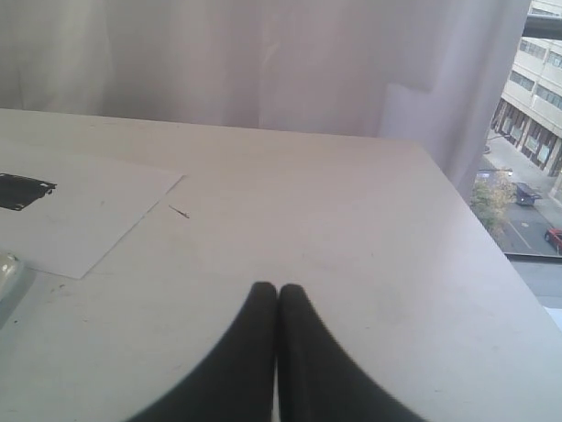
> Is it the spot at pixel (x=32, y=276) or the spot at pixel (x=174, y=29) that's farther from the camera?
spot at pixel (x=174, y=29)
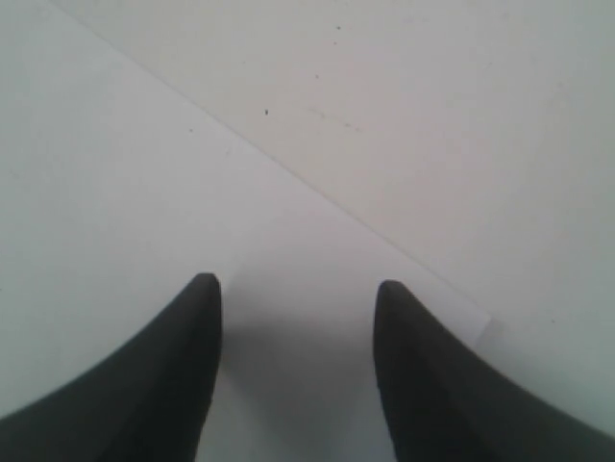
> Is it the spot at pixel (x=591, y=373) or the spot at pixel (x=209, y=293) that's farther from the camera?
spot at pixel (x=591, y=373)
